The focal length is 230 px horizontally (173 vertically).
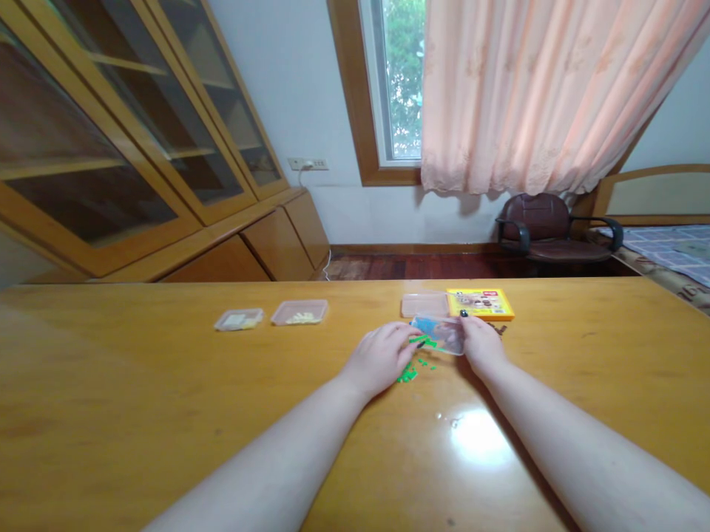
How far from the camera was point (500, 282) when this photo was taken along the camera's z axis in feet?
1.630

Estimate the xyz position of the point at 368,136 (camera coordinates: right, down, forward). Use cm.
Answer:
(8.2, -98.9, 135.0)

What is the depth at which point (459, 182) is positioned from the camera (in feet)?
4.371

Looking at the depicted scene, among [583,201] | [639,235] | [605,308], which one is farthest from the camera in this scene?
[583,201]

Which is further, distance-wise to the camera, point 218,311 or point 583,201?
point 583,201

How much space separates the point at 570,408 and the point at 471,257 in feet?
5.314

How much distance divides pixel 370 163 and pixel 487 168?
0.703m

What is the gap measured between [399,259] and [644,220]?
1739 mm

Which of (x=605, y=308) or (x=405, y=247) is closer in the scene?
(x=605, y=308)

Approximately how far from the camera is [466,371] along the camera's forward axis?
1.100 feet

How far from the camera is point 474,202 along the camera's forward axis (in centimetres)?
144.5

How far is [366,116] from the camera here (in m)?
1.276

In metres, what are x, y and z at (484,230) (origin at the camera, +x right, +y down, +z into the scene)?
(0.983, -0.370, 1.596)

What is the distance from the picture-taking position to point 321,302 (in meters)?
0.532

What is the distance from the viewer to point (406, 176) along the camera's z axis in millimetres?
1469

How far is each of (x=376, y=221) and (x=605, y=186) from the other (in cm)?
152.6

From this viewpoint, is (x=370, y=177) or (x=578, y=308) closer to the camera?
(x=578, y=308)

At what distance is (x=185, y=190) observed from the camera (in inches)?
40.46

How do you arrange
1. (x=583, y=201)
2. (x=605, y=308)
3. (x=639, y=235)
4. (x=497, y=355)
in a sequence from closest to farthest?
(x=497, y=355), (x=605, y=308), (x=639, y=235), (x=583, y=201)

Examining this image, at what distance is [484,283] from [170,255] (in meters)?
0.982

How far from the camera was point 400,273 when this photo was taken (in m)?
1.729

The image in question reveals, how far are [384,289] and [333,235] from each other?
152.2cm

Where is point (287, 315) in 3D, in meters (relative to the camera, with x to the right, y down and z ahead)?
(-0.132, 0.134, 0.529)
